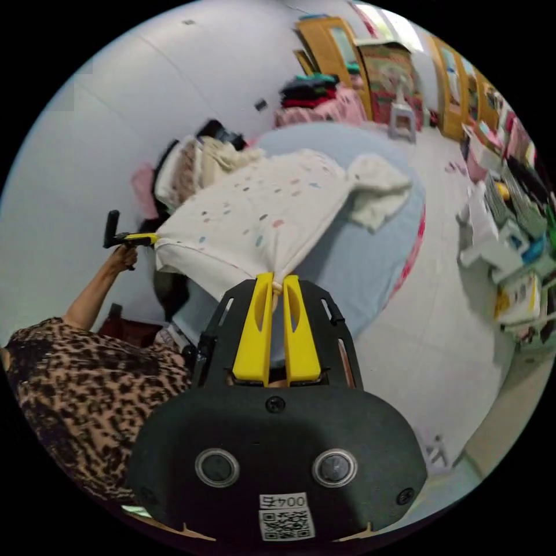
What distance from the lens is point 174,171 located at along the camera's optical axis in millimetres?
575

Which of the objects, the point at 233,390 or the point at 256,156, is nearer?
the point at 233,390

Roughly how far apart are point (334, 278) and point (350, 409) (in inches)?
16.65

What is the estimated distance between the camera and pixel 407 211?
386 millimetres

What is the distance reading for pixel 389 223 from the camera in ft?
1.328

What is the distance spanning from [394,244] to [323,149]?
0.602 m

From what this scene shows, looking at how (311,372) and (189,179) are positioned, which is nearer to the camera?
(311,372)

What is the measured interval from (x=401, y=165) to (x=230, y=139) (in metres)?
0.978

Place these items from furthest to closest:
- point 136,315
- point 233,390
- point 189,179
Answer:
point 136,315, point 189,179, point 233,390

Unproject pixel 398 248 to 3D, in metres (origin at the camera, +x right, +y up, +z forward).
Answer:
(0.342, 0.095, 0.376)

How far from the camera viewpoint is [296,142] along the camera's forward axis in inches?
28.63

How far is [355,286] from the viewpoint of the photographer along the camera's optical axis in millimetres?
408

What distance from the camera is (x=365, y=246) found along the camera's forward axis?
420 millimetres

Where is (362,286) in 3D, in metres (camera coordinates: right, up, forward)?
(0.229, -0.013, 0.400)

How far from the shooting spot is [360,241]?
43.1cm

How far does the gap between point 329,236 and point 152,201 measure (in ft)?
2.814

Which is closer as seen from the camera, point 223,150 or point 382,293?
point 382,293

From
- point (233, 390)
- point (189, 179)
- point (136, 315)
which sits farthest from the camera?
point (136, 315)

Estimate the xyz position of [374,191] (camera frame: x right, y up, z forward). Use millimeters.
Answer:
(330, 305, 444)

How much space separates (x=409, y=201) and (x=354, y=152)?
357 mm

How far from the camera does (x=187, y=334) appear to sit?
64.1 centimetres

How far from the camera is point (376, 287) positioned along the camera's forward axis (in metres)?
0.384

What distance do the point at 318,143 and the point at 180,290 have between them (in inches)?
40.28
